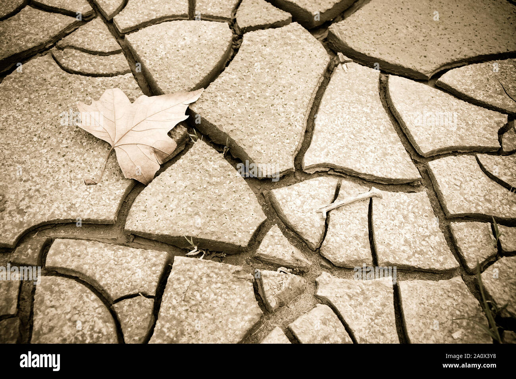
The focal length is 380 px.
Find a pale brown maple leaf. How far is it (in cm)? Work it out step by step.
Pixel: (136, 128)
Endpoints: (82, 128), (187, 117)
Span in the image = √((187 − 82)² + (128 − 117)²) = 106 px
Actual span ≈ 13.8 cm
Distance from the camera = focal length × actual span / span in the image = 380 × 13.8 / 106 = 49.5 cm
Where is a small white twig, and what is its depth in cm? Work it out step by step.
Pixel: (350, 200)
Endpoints: (317, 211), (379, 190)
Span in the image = √((379 − 317)² + (211 − 190)²) = 65 px
Actual span ≈ 8.6 cm
Distance from the camera = focal length × actual span / span in the image = 380 × 8.6 / 65 = 50.3 cm
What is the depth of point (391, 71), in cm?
61.8
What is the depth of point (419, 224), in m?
0.506
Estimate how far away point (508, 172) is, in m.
0.546
